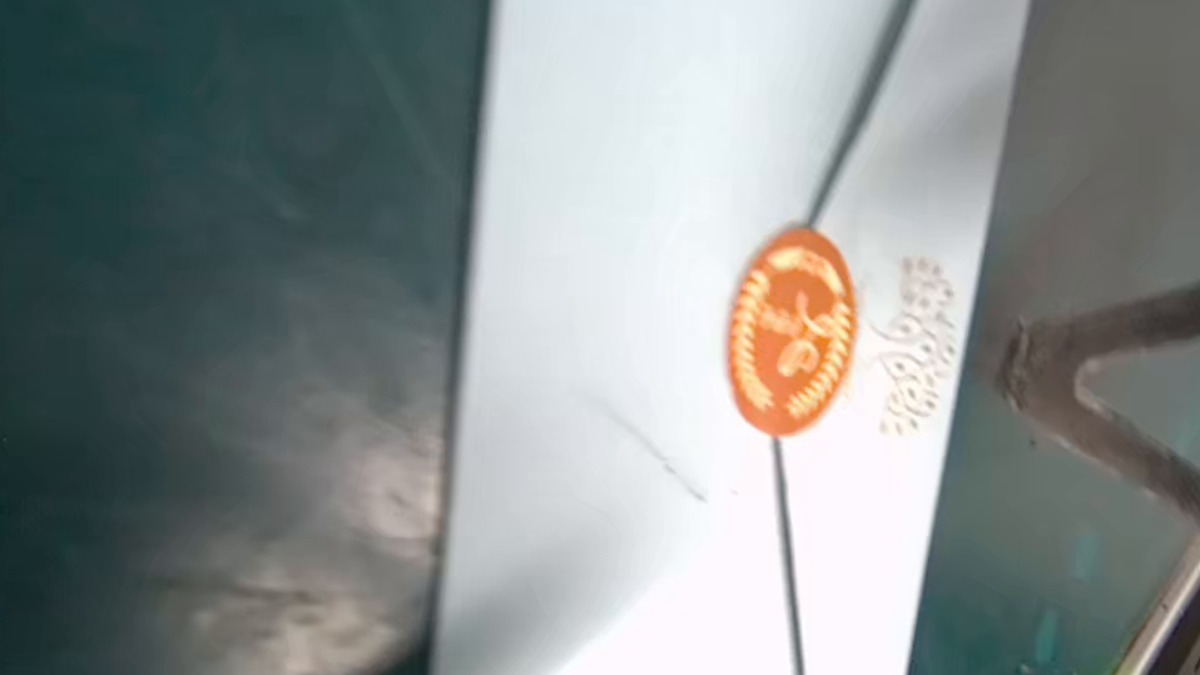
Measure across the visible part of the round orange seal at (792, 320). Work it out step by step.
Real span ≈ 3.1 cm
Endpoints: (792, 229), (792, 433)
Apparent span = 433 − 229 = 204 px
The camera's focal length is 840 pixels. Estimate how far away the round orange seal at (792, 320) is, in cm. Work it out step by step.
Depth = focal length × real span ÷ apparent span = 840 × 3.1 ÷ 204 = 12.8 cm
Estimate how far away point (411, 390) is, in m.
0.093
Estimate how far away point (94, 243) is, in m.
0.071
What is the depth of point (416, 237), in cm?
9.0
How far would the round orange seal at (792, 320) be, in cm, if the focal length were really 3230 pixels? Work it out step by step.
Depth = focal length × real span ÷ apparent span = 3230 × 3.1 ÷ 204 = 49.1 cm
